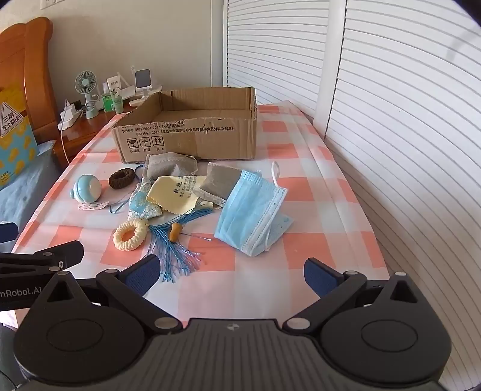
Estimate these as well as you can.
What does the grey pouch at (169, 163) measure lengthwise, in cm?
roughly 9.0 cm
